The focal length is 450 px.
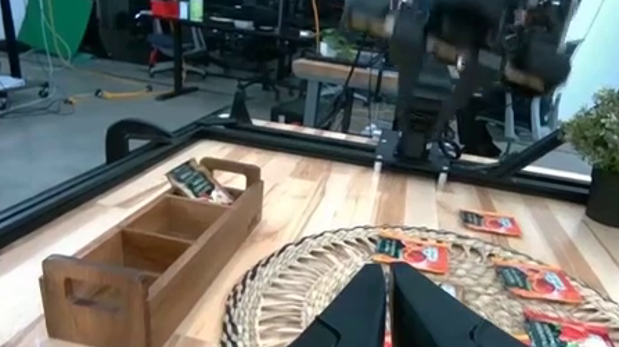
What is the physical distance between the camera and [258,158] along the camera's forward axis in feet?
2.682

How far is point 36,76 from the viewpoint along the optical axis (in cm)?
411.8

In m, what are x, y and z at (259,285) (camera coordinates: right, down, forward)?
(-0.045, 0.102, 0.405)

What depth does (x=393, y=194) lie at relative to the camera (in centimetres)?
71.8

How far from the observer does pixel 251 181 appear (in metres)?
0.556

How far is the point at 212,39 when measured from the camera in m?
4.244

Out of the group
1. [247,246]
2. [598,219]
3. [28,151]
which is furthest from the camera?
[28,151]

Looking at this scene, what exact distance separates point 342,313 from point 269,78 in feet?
13.737

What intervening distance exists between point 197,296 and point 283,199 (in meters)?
0.264

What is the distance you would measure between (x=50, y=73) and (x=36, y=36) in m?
0.602

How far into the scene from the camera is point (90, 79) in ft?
14.324

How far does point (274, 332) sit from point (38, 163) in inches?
105.93

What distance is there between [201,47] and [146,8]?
57.6cm

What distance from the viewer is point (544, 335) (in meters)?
0.388

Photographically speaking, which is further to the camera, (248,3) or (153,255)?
(248,3)

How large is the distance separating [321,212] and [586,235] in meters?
0.405

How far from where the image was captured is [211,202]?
49.0cm

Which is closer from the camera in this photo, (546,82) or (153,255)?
(546,82)

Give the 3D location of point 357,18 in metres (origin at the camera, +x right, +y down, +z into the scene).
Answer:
(0.043, -0.134, 0.399)

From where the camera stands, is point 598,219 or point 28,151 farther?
point 28,151

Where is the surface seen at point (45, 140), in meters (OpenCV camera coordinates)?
(-1.651, -0.201, 2.968)

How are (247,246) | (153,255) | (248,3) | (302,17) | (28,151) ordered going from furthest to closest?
(248,3) > (302,17) > (28,151) > (247,246) > (153,255)

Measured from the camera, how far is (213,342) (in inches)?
14.07
